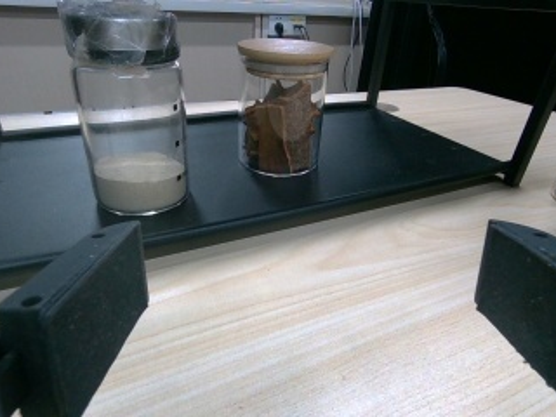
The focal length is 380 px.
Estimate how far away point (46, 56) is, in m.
1.345
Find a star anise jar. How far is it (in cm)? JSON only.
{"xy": [285, 63], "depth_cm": 23.9}
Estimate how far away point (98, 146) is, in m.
0.205
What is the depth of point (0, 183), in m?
0.249
